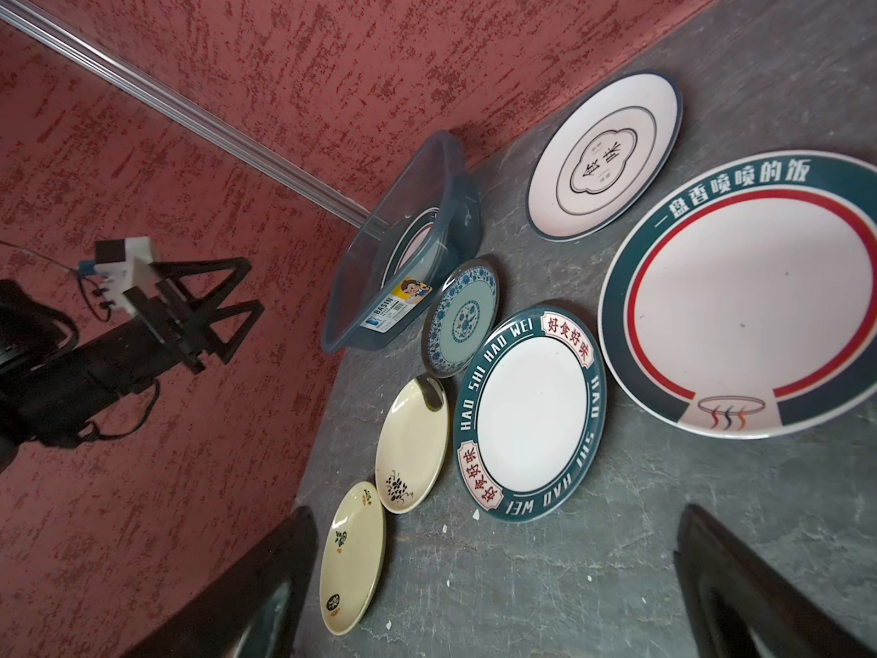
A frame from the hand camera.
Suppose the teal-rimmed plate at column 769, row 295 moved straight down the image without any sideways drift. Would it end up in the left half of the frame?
No.
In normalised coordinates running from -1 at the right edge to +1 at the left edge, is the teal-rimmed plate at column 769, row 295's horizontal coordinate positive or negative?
Negative.
